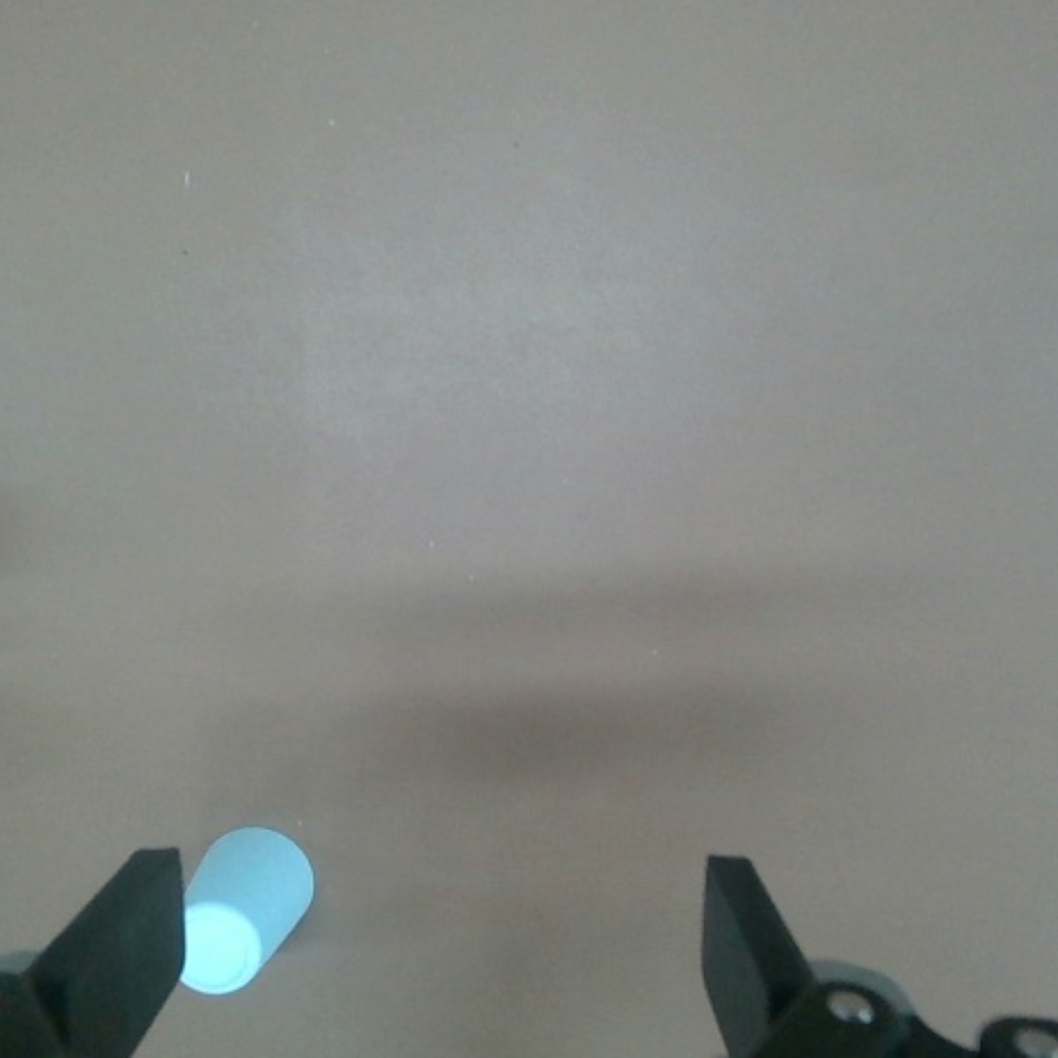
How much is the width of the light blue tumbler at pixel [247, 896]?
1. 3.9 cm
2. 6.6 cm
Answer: 2. 6.6 cm
